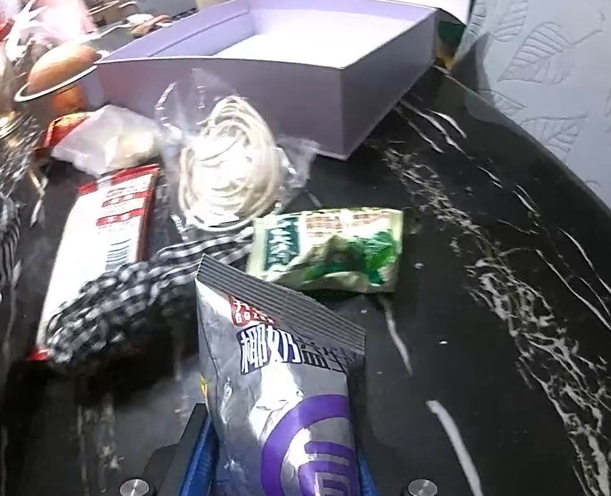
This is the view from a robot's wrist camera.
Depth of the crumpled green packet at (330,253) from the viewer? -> 0.149 m
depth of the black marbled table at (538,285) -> 0.159 m
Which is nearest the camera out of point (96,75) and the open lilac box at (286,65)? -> The open lilac box at (286,65)
